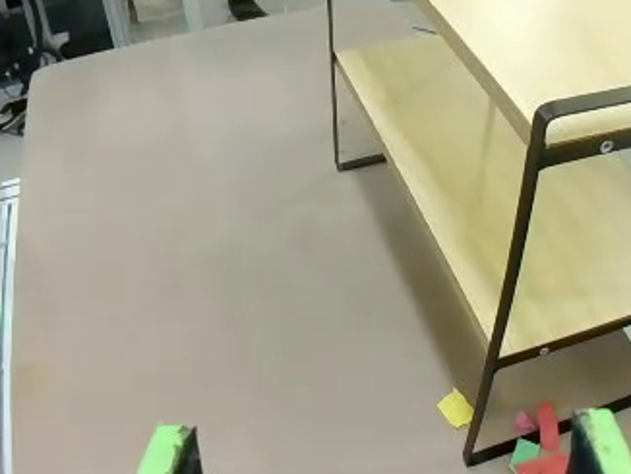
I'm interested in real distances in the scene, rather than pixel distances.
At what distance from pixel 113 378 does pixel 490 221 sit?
0.38m

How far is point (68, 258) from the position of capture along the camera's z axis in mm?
757

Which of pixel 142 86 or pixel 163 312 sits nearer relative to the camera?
pixel 163 312

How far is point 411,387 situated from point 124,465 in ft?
0.88

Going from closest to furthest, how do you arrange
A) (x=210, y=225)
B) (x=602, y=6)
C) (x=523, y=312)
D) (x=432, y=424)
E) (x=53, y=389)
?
(x=602, y=6), (x=523, y=312), (x=432, y=424), (x=53, y=389), (x=210, y=225)

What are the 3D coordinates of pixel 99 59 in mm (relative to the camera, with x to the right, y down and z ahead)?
(-342, -279, 1040)

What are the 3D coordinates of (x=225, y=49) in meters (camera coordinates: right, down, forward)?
(-0.138, -0.285, 1.029)

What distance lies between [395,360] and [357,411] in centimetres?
6.4

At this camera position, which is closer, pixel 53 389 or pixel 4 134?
pixel 53 389

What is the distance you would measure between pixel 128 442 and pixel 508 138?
0.44 m

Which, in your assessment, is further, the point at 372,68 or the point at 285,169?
the point at 285,169

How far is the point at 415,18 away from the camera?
112.7 centimetres

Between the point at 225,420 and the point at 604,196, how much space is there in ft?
1.26

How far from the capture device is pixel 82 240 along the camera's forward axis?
774mm

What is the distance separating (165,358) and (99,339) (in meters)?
0.08

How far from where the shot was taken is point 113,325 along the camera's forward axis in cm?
68.9

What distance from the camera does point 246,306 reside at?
2.286 feet

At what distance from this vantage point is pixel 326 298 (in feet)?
2.29

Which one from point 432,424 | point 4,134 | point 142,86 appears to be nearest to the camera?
point 432,424

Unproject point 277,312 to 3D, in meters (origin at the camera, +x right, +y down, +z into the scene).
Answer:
(-0.038, 0.075, 0.689)

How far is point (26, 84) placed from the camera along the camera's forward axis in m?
2.34

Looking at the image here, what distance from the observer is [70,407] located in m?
0.62

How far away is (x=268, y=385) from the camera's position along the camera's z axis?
2.071 feet
